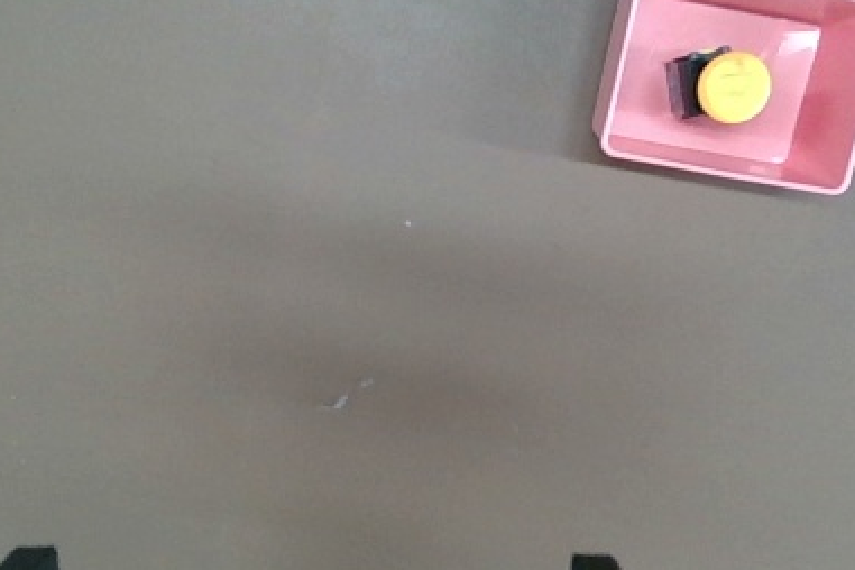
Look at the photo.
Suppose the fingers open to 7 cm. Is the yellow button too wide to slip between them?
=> No
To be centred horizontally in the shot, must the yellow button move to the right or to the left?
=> left
